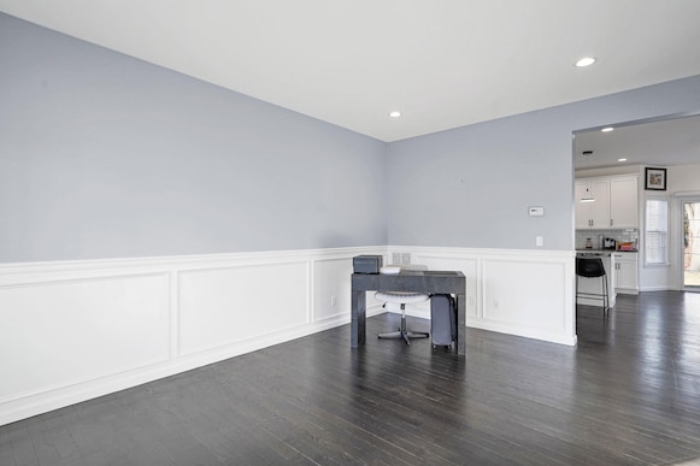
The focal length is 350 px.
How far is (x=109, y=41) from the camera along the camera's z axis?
103 inches

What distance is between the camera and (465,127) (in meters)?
4.54

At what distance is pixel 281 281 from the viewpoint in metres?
3.90

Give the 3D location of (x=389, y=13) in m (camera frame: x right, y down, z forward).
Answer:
(0.26, -1.39, 2.24)

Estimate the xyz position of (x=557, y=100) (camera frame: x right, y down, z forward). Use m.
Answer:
(2.18, -1.39, 3.66)

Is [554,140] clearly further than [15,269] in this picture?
Yes

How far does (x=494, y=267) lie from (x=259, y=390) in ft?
10.0

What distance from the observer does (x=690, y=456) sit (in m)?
1.84

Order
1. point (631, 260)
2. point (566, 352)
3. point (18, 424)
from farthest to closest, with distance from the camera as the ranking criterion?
1. point (631, 260)
2. point (566, 352)
3. point (18, 424)

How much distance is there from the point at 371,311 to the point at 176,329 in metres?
2.71

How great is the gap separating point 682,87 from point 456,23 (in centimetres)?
243

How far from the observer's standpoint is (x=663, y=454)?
1.87 meters

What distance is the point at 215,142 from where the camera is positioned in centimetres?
334

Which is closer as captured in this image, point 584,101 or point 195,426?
point 195,426

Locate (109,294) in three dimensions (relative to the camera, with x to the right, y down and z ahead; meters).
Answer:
(-1.83, 0.47, 2.70)

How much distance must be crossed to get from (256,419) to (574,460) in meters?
1.86

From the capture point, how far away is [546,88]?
10.9ft

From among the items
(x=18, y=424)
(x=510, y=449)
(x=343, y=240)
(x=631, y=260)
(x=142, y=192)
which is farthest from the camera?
(x=631, y=260)

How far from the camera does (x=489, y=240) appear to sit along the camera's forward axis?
435 cm

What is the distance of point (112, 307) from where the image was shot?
2715 mm

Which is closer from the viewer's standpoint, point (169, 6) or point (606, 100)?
point (169, 6)

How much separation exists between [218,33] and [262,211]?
1712mm

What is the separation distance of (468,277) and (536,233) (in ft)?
3.27
